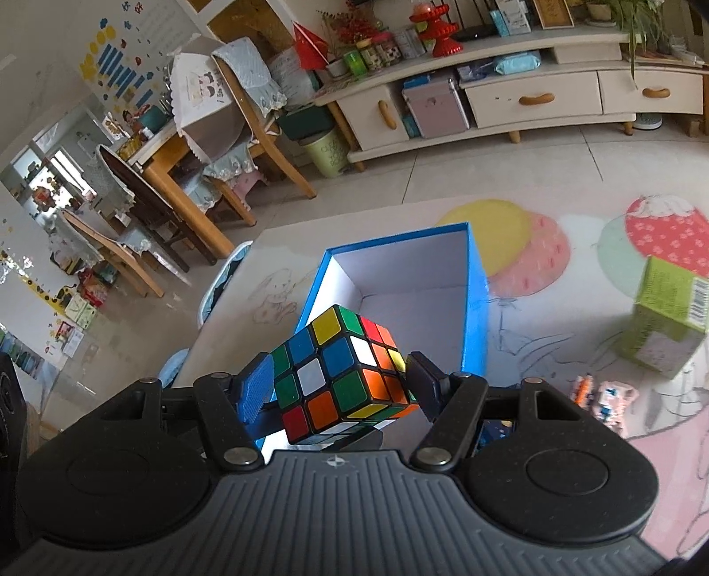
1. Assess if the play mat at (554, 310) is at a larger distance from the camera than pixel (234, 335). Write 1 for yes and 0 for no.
0
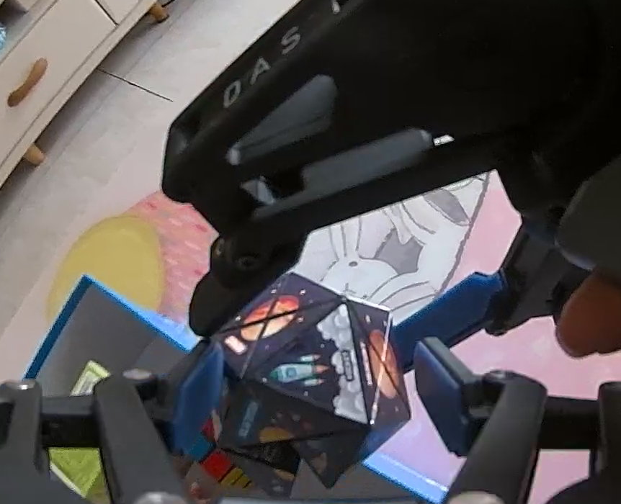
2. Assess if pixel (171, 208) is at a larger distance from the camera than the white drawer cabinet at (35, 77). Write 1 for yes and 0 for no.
0
